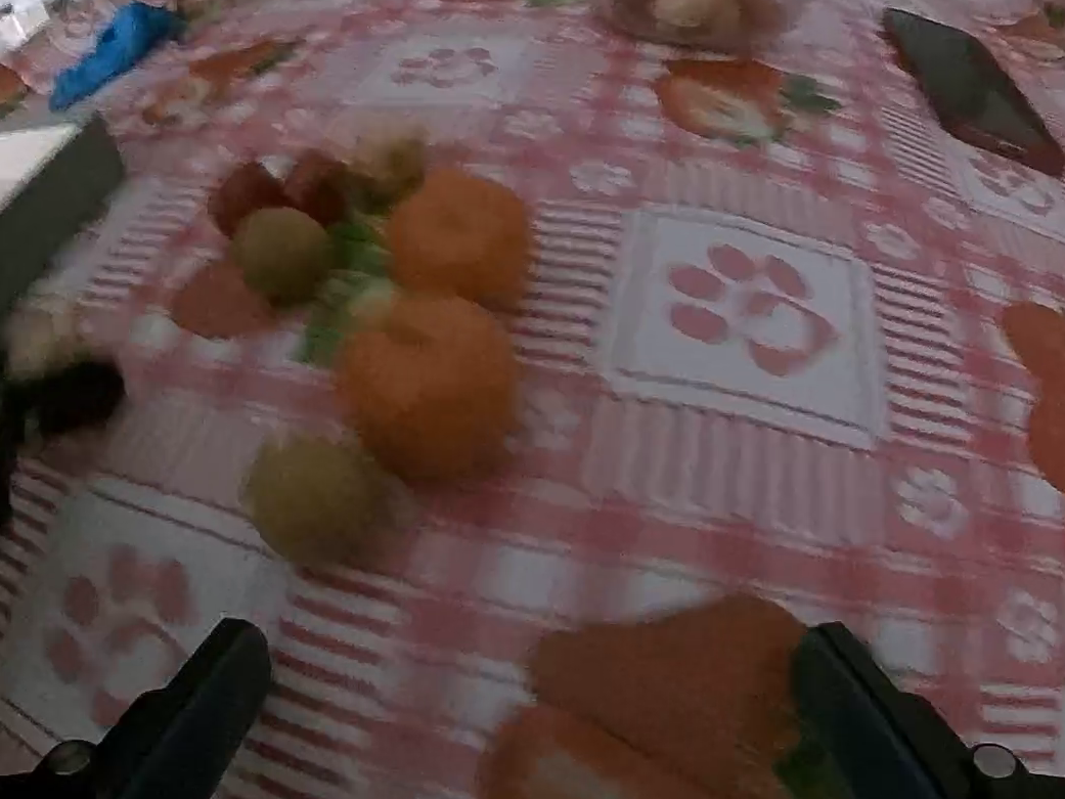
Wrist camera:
Tap the glossy round orange seen at (428,383) on its right side, camera view. Does the glossy round orange seen at (428,383) end up closer or farther, relative to the red fruit seen at (246,188)? Closer
Which is nearer the left edge of the frame, the glossy round orange seen at (428,383) or the red fruit seen at (246,188)? The red fruit
